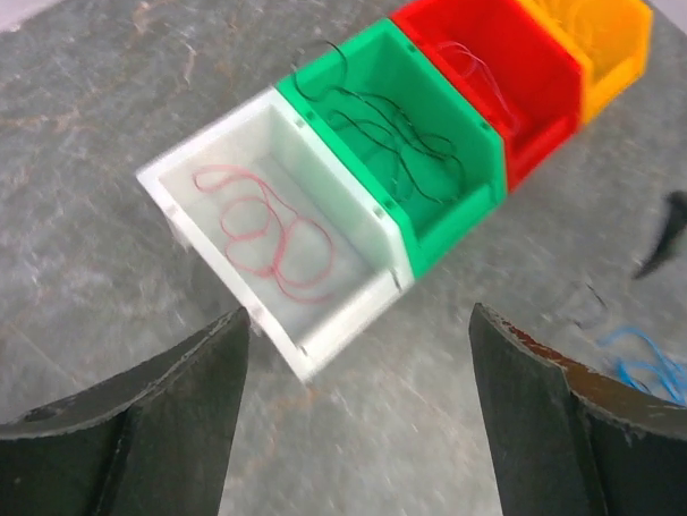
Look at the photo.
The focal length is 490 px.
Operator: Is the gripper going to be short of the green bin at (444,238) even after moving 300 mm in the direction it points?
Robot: no
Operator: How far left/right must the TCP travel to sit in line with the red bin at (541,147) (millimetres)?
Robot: right by 165 mm
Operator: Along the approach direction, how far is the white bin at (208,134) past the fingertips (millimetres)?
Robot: 208 mm
